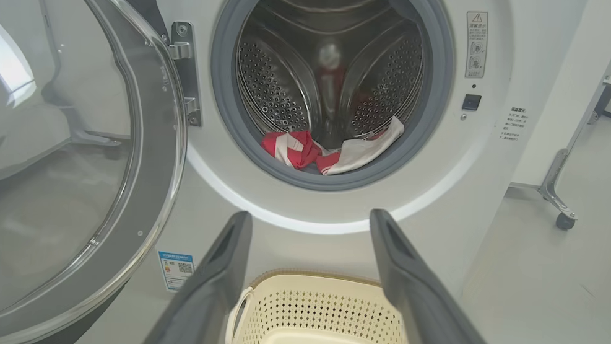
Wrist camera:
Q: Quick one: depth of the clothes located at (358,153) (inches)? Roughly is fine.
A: Looks like 20 inches.
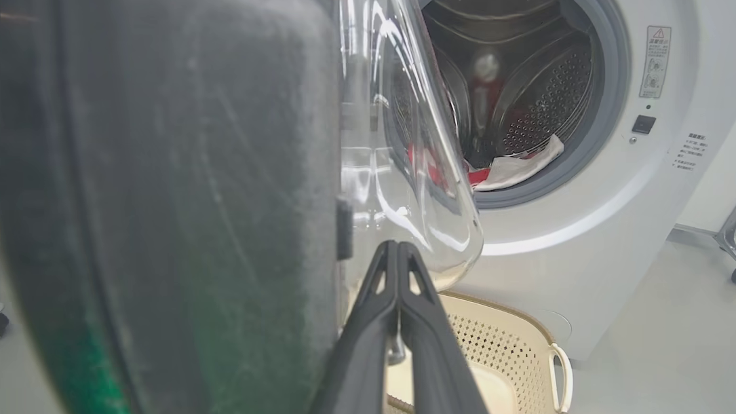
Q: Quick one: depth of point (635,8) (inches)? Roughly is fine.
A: Looks like 13 inches.
